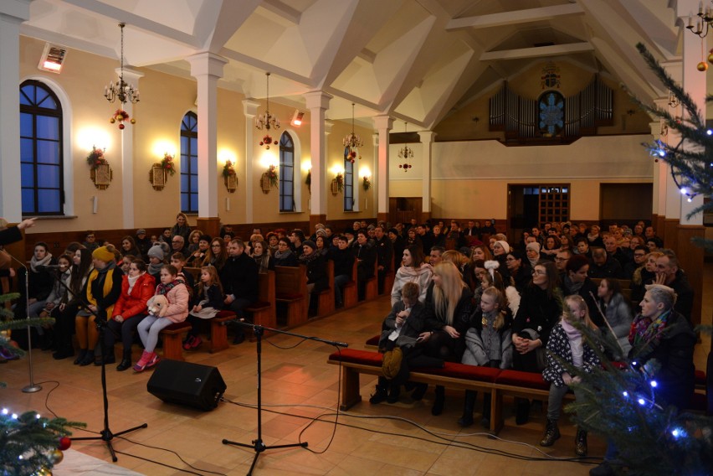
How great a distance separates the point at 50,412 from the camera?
493 centimetres

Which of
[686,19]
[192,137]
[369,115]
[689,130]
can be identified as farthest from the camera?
[369,115]

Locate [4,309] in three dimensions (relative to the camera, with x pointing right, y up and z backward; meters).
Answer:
(-1.44, -0.29, -2.30)

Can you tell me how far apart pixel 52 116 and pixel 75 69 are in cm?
103

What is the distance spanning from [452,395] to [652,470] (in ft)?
12.8

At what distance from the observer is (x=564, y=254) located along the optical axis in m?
6.83

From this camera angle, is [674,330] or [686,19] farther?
[686,19]

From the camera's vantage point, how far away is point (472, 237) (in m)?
13.6

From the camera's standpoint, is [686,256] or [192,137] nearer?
[686,256]

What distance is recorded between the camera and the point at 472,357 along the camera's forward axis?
16.5ft

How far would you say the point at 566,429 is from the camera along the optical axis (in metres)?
4.67

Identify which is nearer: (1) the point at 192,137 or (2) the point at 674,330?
(2) the point at 674,330

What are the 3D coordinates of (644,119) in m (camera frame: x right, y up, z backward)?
(10.25, 4.21, -19.97)

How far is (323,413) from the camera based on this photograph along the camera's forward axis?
5.03 metres

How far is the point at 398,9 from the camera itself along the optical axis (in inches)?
566

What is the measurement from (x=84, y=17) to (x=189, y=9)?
2.53 meters

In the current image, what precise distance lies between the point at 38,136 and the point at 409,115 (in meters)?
13.3

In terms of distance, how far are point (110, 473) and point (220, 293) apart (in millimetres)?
3428

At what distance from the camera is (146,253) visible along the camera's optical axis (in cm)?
1144

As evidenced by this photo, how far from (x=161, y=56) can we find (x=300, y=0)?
3.35 m

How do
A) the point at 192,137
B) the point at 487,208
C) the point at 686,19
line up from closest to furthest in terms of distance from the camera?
the point at 686,19, the point at 192,137, the point at 487,208

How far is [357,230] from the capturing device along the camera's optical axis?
1464cm

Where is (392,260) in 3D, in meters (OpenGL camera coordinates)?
(0.75, -0.47, -11.79)
